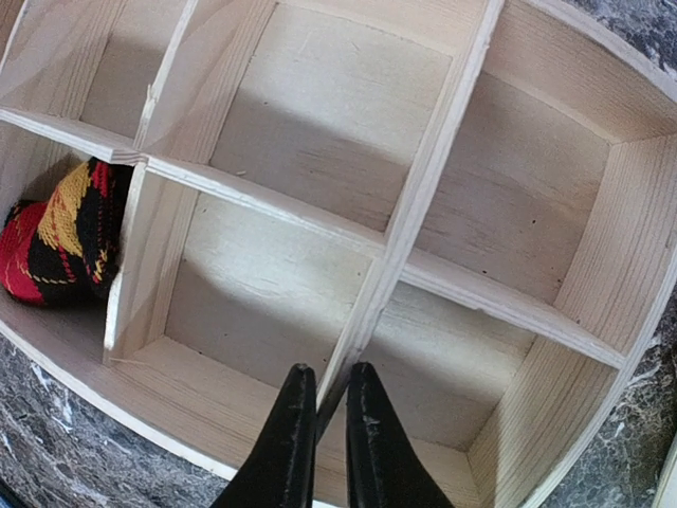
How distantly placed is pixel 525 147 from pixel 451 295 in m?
0.072

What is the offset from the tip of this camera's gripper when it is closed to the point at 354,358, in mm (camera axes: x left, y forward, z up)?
(-5, 1, 6)

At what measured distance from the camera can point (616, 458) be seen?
0.438 ft

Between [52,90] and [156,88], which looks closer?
[156,88]

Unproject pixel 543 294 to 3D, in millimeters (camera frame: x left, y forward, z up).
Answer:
(-82, 121, -15)

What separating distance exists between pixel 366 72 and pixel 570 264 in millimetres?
105

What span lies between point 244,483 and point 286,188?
10.0cm

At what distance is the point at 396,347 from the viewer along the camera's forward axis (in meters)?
0.131

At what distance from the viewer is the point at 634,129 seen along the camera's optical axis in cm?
9.2

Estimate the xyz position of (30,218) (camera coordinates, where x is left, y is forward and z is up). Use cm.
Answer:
(11.5, 10.7, 1.4)

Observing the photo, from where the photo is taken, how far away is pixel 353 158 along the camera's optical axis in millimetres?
123

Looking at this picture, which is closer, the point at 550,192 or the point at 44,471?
the point at 550,192

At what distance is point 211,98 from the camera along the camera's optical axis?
0.366 ft

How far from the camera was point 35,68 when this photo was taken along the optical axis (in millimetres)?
96

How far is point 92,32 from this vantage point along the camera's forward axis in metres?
0.114

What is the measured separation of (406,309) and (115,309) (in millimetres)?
100

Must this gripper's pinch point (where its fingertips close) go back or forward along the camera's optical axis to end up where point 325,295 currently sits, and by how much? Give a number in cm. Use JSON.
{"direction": "forward", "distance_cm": 5.2}

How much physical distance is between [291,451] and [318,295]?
0.277 feet

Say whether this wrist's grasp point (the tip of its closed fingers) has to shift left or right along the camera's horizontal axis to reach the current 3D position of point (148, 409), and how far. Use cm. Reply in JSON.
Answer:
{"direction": "left", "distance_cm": 5.8}

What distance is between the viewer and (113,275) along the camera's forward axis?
97 millimetres

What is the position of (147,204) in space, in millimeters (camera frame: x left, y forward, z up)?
(55, 100, 15)

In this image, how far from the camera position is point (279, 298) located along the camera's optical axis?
135mm

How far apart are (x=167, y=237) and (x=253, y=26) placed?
0.271 ft

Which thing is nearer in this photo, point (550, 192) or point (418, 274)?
point (418, 274)

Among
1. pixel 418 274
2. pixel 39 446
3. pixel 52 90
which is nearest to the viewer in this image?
pixel 418 274

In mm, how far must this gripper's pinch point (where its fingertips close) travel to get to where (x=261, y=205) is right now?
47

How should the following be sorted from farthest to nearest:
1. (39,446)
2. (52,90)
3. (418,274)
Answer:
(39,446)
(52,90)
(418,274)
